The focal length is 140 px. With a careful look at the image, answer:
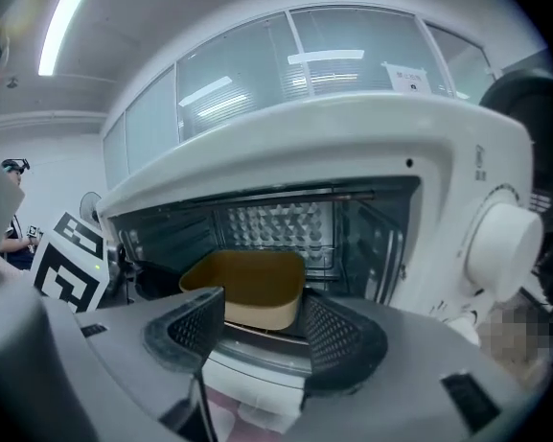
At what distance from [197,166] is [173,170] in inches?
0.68

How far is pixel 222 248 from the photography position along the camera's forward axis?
0.391 m

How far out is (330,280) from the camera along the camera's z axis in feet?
0.979

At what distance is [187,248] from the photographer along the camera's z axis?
0.278 metres

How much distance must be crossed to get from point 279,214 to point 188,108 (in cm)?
130.9

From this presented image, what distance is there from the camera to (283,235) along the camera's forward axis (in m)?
0.333

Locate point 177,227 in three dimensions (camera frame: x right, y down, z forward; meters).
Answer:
(-0.198, 0.014, 0.254)

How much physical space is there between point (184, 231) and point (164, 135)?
4.585 feet

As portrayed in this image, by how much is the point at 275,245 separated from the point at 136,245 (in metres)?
0.282

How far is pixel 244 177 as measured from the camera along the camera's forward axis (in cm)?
6.0

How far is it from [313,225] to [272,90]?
0.956 m

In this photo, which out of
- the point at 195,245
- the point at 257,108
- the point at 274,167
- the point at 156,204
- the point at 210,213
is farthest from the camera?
the point at 257,108

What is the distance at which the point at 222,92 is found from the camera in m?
0.806

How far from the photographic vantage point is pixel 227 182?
0.205ft

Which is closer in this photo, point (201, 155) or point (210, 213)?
point (201, 155)

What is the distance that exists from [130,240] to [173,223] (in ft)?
0.293

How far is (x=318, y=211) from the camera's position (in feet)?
0.977

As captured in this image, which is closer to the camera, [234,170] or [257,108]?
[234,170]

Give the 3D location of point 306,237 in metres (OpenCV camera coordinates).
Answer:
(0.066, 0.036, 0.319)

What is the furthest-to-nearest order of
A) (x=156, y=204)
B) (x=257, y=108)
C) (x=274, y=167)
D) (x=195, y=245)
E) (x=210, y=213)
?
(x=257, y=108) → (x=210, y=213) → (x=195, y=245) → (x=156, y=204) → (x=274, y=167)

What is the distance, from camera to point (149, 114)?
0.982 meters

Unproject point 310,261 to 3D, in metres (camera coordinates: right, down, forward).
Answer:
(0.079, 0.095, 0.332)
